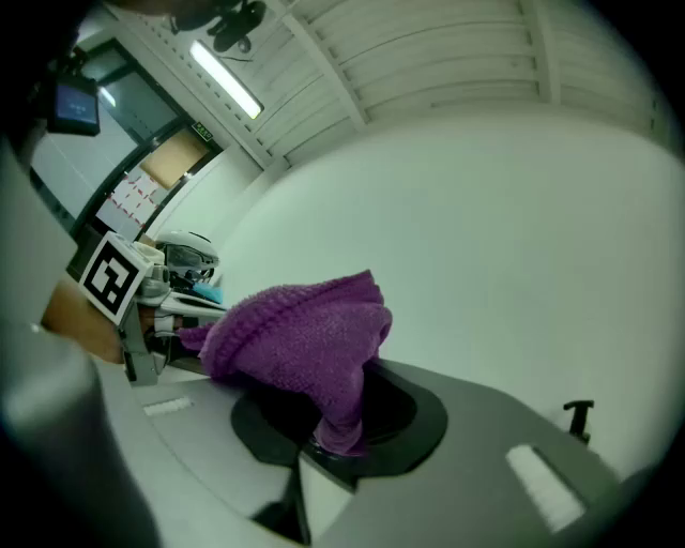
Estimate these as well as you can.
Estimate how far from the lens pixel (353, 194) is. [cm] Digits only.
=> 65.2
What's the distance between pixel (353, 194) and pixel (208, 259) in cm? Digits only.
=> 100.8
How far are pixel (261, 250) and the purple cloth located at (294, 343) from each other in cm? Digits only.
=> 89.0
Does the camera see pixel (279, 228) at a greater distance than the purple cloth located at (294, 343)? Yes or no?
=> yes
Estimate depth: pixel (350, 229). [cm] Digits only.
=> 52.2
